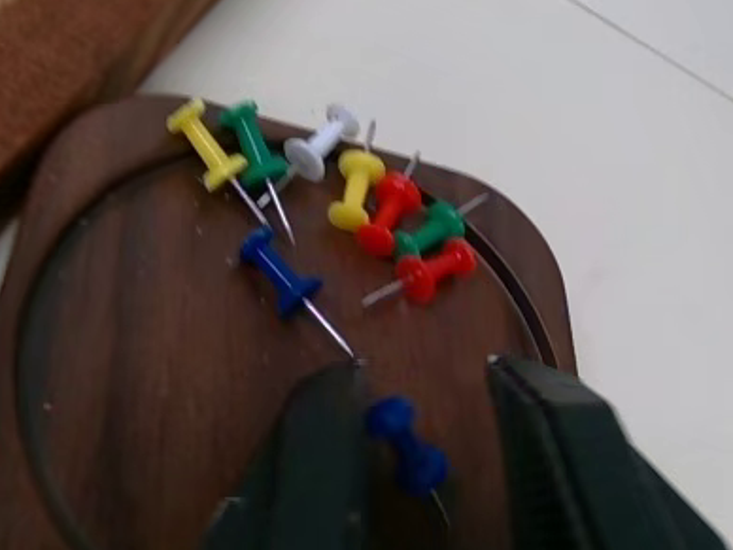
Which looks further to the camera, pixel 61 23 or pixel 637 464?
pixel 61 23

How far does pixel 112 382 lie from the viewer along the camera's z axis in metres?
0.102

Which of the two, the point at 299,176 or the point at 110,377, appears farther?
the point at 299,176

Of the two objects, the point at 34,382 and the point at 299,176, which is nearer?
the point at 34,382

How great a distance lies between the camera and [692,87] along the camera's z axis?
21.1 centimetres

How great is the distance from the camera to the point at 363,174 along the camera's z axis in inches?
5.26

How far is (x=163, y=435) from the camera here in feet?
0.333

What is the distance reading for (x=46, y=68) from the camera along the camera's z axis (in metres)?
0.117

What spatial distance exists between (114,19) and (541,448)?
10.1 cm

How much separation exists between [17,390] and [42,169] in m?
0.034

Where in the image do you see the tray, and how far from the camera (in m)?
[135, 429], 0.100 m

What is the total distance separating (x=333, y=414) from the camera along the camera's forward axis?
8.1 cm

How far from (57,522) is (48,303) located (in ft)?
0.101

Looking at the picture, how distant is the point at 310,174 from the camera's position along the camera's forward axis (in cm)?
13.2

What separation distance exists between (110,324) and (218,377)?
1.7cm

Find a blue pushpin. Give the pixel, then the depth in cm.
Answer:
[405,441], 11.0 cm

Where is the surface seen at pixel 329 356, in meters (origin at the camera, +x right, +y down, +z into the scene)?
(-0.006, 0.013, 0.119)

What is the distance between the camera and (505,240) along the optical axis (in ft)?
0.463

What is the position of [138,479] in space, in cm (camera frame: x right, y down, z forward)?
(-3.0, 2.7, 9.7)
